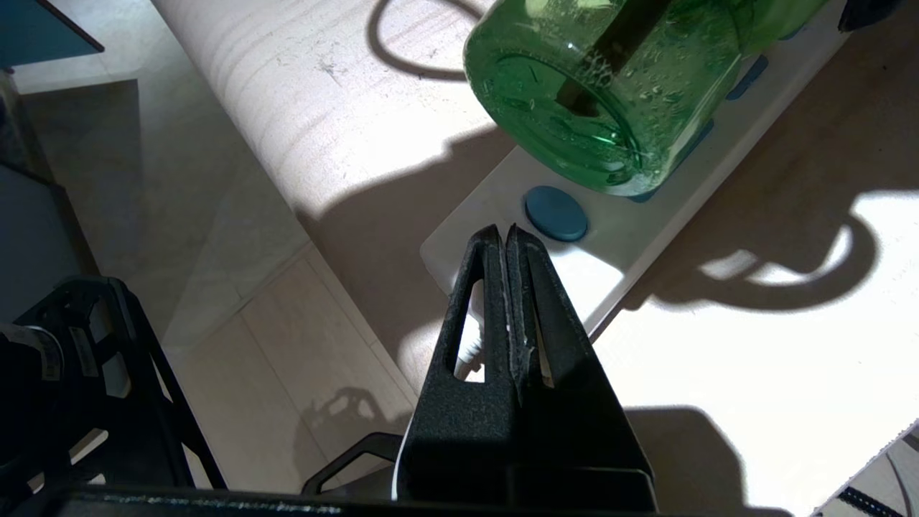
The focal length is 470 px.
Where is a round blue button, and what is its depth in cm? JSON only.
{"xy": [556, 214], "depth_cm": 13.0}
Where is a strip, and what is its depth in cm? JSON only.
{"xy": [611, 244], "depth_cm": 12.9}
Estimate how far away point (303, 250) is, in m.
1.043
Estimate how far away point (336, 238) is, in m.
0.187
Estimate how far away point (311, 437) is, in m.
0.895
